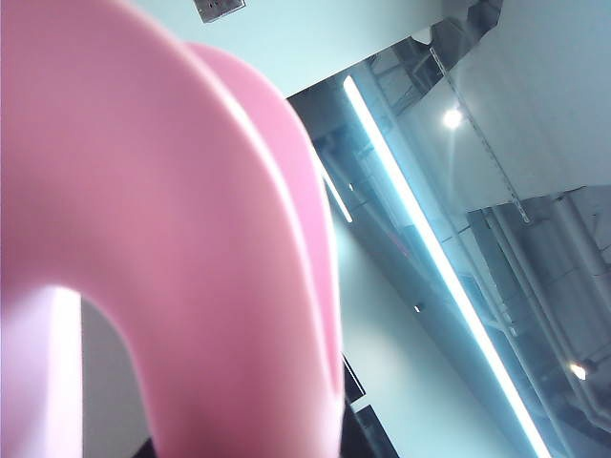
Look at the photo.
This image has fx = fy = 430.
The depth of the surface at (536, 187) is 2.75 metres.
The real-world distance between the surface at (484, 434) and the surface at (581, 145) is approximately 3.23 metres.
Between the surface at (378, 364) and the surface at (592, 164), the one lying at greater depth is the surface at (378, 364).
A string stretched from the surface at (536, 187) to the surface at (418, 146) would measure 1.23 metres.
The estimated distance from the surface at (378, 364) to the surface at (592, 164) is 3.05 metres.
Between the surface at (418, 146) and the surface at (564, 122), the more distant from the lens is the surface at (418, 146).
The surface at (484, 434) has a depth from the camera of 4.34 metres.
